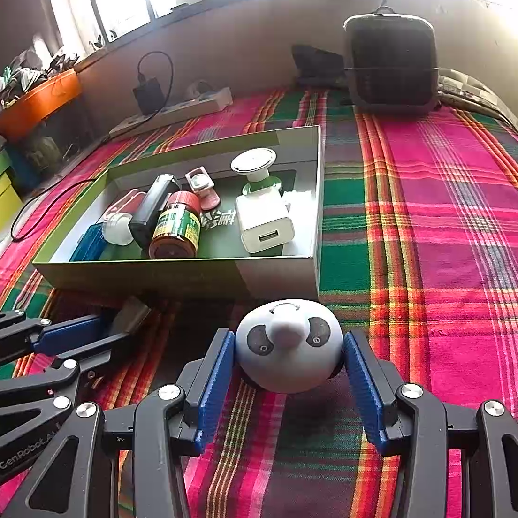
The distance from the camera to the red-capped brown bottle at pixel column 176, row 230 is 17.0 centimetres.
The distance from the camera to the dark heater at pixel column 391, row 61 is 26.2 centimetres.
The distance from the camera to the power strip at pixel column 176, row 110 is 43.3 centimetres.
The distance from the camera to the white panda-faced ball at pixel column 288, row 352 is 10.9 centimetres.
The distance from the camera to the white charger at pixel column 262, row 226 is 17.3 centimetres.
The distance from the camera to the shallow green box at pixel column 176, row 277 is 15.6 centimetres.
